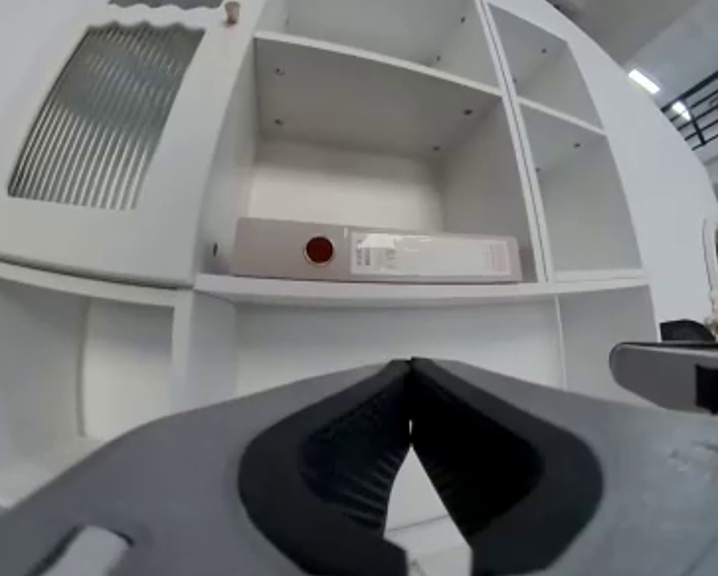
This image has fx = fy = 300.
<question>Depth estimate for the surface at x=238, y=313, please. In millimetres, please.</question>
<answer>About 505 millimetres</answer>
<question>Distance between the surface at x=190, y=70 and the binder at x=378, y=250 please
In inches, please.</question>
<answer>About 11.8 inches</answer>
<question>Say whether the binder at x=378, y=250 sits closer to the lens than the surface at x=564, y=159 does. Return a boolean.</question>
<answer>True</answer>
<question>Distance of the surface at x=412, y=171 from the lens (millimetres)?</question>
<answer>About 601 millimetres</answer>
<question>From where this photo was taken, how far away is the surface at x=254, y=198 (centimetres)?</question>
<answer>About 53.1 centimetres</answer>
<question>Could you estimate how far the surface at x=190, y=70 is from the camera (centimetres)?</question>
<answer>About 27.0 centimetres</answer>
